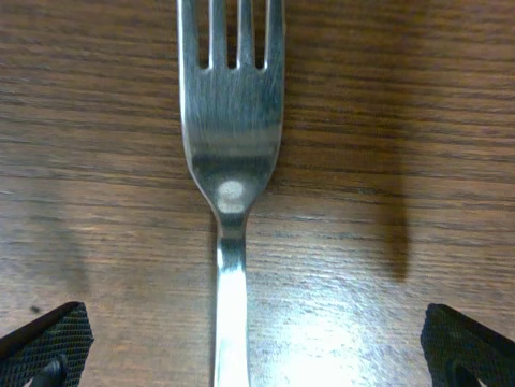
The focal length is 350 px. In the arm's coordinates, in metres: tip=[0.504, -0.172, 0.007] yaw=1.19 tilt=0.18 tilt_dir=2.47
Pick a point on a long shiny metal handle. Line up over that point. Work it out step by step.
Long shiny metal handle: at (230, 326)
Going straight down, the gripper lands at: (249, 296)
Gap right in the image ~ -0.007 m
Gap up in the image ~ -0.010 m
Image right, in the arm's axes = (cos(yaw), sin(yaw)) = (cos(1.19), sin(1.19)) = (0.372, 0.928)
Image up, in the arm's axes = (-sin(yaw), cos(yaw)) = (-0.928, 0.372)
Move = gap right * image right + gap up * image up = -0.007 * (0.372, 0.928) + (-0.010) * (-0.928, 0.372) = (0.007, -0.010) m
Target = tip + move = (0.504, -0.172) + (0.007, -0.010) = (0.511, -0.182) m
Distance to move = sqrt(0.007**2 + (-0.010)**2) = 0.012 m
Already lined up (within 0.02 m)? 0.012 < 0.02, so yes
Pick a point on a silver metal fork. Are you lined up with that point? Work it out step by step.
Silver metal fork: at (230, 97)
Going straight down, the gripper lands at: (249, 296)
Gap right in the image ~ -0.005 m
Gap up in the image ~ 0.059 m
Image right, in the arm's axes = (cos(yaw), sin(yaw)) = (cos(1.19), sin(1.19)) = (0.372, 0.928)
Image up, in the arm's axes = (-sin(yaw), cos(yaw)) = (-0.928, 0.372)
Move = gap right * image right + gap up * image up = -0.005 * (0.372, 0.928) + 0.059 * (-0.928, 0.372) = (-0.057, 0.017) m
Target = tip + move = (0.504, -0.172) + (-0.057, 0.017) = (0.447, -0.155) m
Distance to move = sqrt((-0.057)**2 + 0.017**2) = 0.059 m
Lined up (within 0.02 m)? 0.059 >= 0.02, so no
